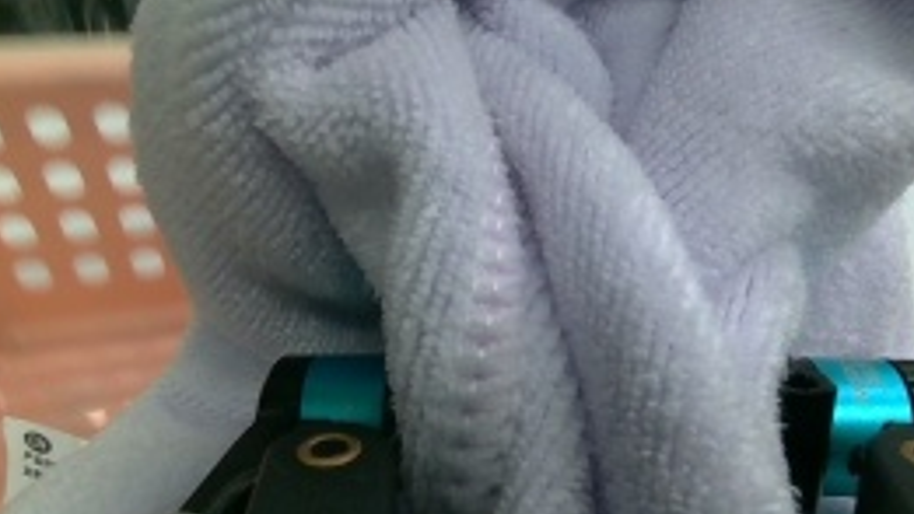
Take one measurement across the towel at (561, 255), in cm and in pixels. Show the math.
Actual size ≈ 9.7 cm
Opposite edges: (140, 159), (911, 336)
Size in pixels = √((911 − 140)² + (336 − 159)²) = 791 px
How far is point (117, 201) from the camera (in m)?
0.209
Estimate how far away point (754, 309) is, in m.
0.076
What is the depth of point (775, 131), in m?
0.076
